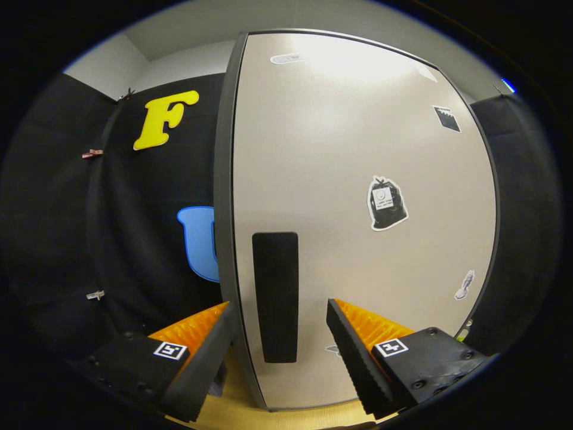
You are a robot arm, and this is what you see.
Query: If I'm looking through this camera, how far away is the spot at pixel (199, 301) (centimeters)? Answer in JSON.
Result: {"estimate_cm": 55}
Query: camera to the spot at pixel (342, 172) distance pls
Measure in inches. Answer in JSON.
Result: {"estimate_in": 6}
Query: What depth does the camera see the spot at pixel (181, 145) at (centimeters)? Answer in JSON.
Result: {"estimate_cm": 57}
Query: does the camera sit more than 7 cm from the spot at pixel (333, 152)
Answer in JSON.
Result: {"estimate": true}
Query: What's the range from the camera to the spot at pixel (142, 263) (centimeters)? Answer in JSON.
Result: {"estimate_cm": 53}
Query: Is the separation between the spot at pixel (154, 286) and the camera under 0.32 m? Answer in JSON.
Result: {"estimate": false}
